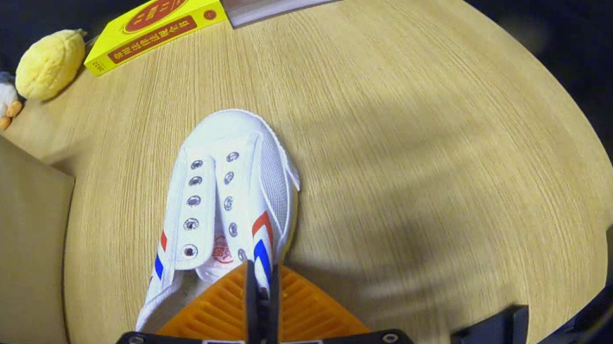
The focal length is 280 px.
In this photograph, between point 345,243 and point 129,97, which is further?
point 129,97

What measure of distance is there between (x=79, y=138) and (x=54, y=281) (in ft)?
0.749

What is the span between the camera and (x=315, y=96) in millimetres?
256

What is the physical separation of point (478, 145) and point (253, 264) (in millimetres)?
197

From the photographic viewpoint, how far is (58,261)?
0.199 meters

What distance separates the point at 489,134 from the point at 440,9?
232mm

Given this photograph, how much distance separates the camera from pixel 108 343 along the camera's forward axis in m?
0.159

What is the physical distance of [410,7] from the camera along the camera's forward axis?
30.6 cm

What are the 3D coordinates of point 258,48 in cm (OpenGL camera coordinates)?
(-5.5, 17.3, -31.3)

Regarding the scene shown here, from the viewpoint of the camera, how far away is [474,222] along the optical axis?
0.177m

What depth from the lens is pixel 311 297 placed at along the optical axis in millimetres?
117

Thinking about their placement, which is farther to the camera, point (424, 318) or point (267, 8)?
point (267, 8)

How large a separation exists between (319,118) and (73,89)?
0.482 m

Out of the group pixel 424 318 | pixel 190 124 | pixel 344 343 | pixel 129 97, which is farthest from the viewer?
pixel 129 97

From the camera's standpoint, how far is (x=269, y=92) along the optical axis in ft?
0.889

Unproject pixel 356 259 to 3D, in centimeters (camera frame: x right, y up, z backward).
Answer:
(3.5, -6.7, -18.2)

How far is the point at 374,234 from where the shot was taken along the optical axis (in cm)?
18.8

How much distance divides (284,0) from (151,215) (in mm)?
351

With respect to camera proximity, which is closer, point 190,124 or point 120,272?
point 120,272

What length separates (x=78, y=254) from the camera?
0.208 meters

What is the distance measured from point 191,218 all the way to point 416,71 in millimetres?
247

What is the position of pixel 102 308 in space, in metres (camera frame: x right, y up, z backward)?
(-0.174, -0.149, -0.177)

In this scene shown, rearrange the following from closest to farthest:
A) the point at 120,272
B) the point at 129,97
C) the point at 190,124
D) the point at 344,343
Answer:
the point at 344,343
the point at 120,272
the point at 190,124
the point at 129,97
